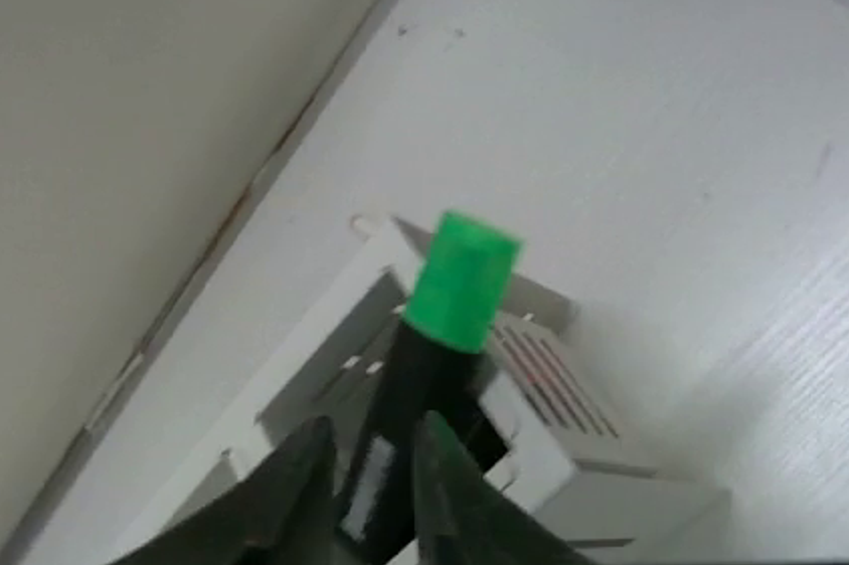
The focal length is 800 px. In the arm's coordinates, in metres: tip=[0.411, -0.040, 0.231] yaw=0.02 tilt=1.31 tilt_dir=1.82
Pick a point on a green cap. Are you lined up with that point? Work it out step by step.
Green cap: pixel (463, 282)
Spot straight below the gripper: (594, 481)
Gap right in the image ≈ -0.016 m
Gap up in the image ≈ 0.051 m
Image right, in the arm's axes = (cos(yaw), sin(yaw)) = (cos(0.02), sin(0.02)) = (1.000, 0.020)
Image up, in the arm's axes = (-sin(yaw), cos(yaw)) = (-0.020, 1.000)
Move = gap right × image right + gap up × image up = -0.016 × (1.000, 0.020) + 0.051 × (-0.020, 1.000) = (-0.017, 0.051) m
New position = tip + move = (0.411, -0.040) + (-0.017, 0.051) = (0.394, 0.011) m
Distance to move = √((-0.017)² + 0.051²) = 0.054 m
Lined up (within 0.02 m)? 0.054 ≥ 0.02, so no
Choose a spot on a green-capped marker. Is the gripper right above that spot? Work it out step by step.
Green-capped marker: pixel (431, 362)
Spot straight below the gripper: (594, 481)
Gap right in the image ≈ -0.031 m
Gap up in the image ≈ 0.033 m
Image right, in the arm's axes = (cos(yaw), sin(yaw)) = (cos(0.02), sin(0.02)) = (1.000, 0.020)
Image up, in the arm's axes = (-sin(yaw), cos(yaw)) = (-0.020, 1.000)
Move = gap right × image right + gap up × image up = -0.031 × (1.000, 0.020) + 0.033 × (-0.020, 1.000) = (-0.032, 0.032) m
New position = tip + move = (0.411, -0.040) + (-0.032, 0.032) = (0.379, -0.008) m
Distance to move = √((-0.032)² + 0.032²) = 0.045 m
Lined up (within 0.02 m)? 0.045 ≥ 0.02, so no
